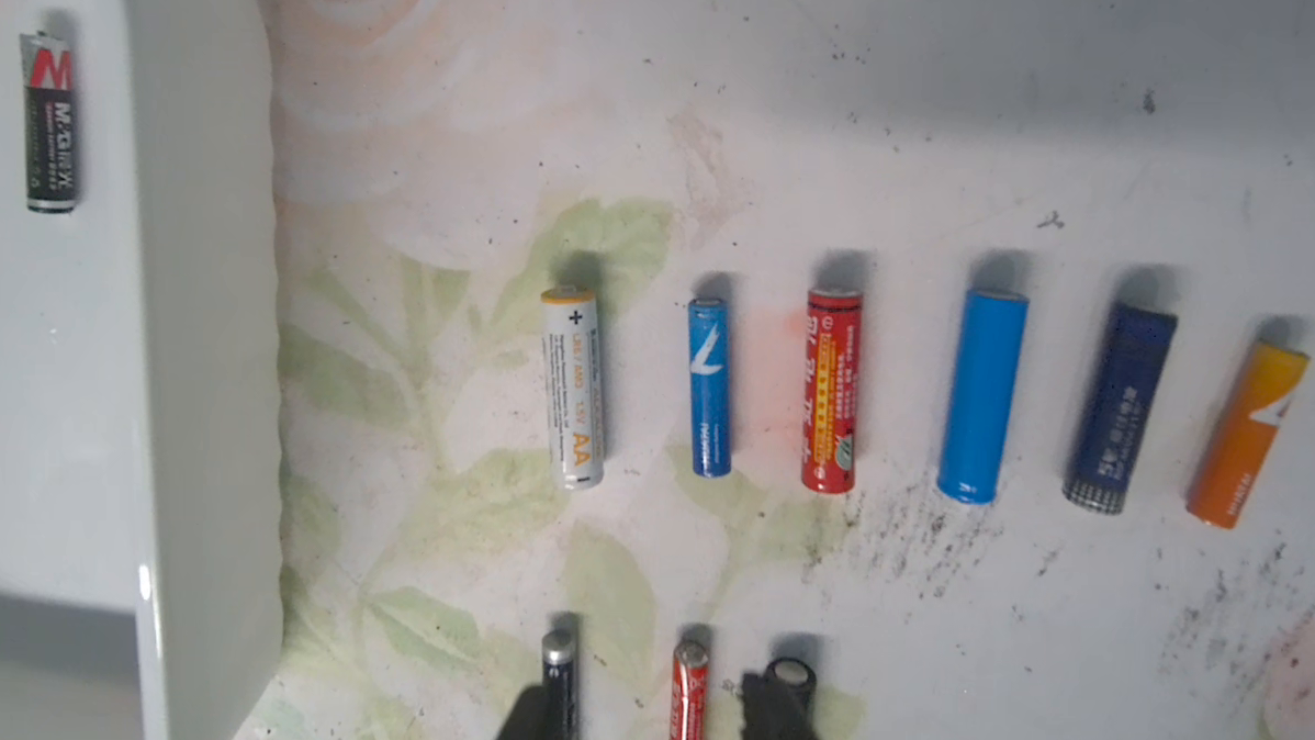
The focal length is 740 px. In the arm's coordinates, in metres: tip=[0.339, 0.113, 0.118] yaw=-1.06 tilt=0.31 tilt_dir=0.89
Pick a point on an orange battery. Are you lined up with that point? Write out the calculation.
Orange battery: pixel (1272, 372)
Going straight down, the gripper lands at: (682, 413)
Gap right in the picture: about 0.138 m
Gap up in the picture: about 0.018 m
Picture right, in the arm's axes = (cos(yaw), sin(yaw)) = (cos(-1.06), sin(-1.06)) = (0.489, -0.872)
Picture up, in the arm's axes = (-sin(yaw), cos(yaw)) = (0.872, 0.489)
Move = gap right * picture right + gap up * picture up = 0.138 * (0.489, -0.872) + 0.018 * (0.872, 0.489) = (0.083, -0.112) m
Goal = tip + move = (0.339, 0.113) + (0.083, -0.112) = (0.422, 0.001) m
Distance to move = sqrt(0.083^2 + (-0.112)^2) = 0.139 m
Lined up (within 0.02 m)? 0.139 >= 0.02, so no
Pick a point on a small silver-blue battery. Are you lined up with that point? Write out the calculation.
Small silver-blue battery: pixel (708, 313)
Going straight down, the gripper lands at: (682, 413)
Gap right in the picture: about 0.006 m
Gap up in the picture: about 0.027 m
Picture right, in the arm's axes = (cos(yaw), sin(yaw)) = (cos(-1.06), sin(-1.06)) = (0.489, -0.872)
Picture up, in the arm's axes = (-sin(yaw), cos(yaw)) = (0.872, 0.489)
Move = gap right * picture right + gap up * picture up = 0.006 * (0.489, -0.872) + 0.027 * (0.872, 0.489) = (0.026, 0.008) m
Goal = tip + move = (0.339, 0.113) + (0.026, 0.008) = (0.365, 0.121) m
Distance to move = sqrt(0.026^2 + 0.008^2) = 0.027 m
Lined up (within 0.02 m)? 0.027 >= 0.02, so no
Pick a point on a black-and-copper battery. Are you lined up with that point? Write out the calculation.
Black-and-copper battery: pixel (49, 57)
Going straight down, the gripper lands at: (682, 413)
Gap right in the picture: about -0.165 m
Gap up in the picture: about 0.087 m
Picture right, in the arm's axes = (cos(yaw), sin(yaw)) = (cos(-1.06), sin(-1.06)) = (0.489, -0.872)
Picture up, in the arm's axes = (-sin(yaw), cos(yaw)) = (0.872, 0.489)
Move = gap right * picture right + gap up * picture up = -0.165 * (0.489, -0.872) + 0.087 * (0.872, 0.489) = (-0.005, 0.186) m
Goal = tip + move = (0.339, 0.113) + (-0.005, 0.186) = (0.334, 0.299) m
Distance to move = sqrt((-0.005)^2 + 0.186^2) = 0.186 m
Lined up (within 0.02 m)? 0.186 >= 0.02, so no
